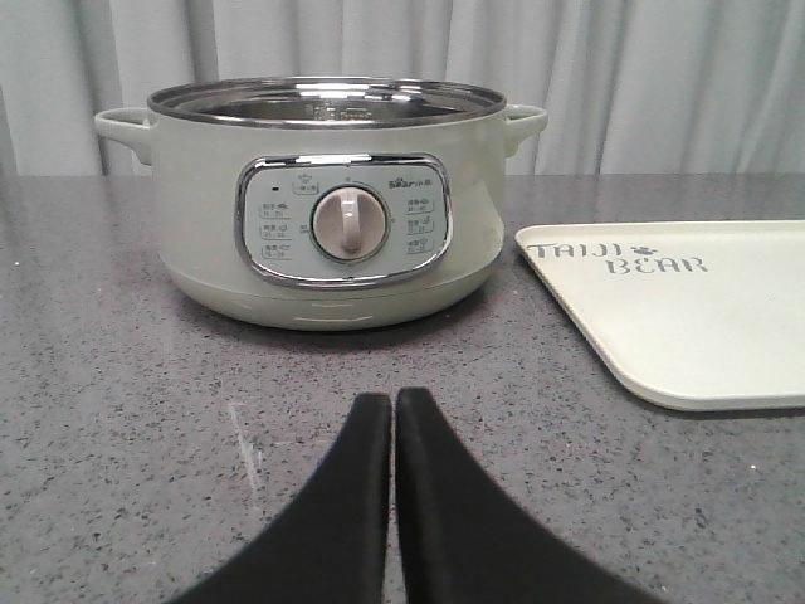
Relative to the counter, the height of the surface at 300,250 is 7.1 cm.
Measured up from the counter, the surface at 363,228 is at 8.4 cm.
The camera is 19.0 cm above the counter.
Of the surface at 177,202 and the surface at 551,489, the surface at 551,489 is lower.
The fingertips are 11.5 cm off the counter.
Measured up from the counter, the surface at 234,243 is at 7.0 cm.
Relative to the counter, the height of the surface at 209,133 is 12.8 cm.
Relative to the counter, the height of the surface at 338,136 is 12.9 cm.
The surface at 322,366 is 0.0 cm above the counter.
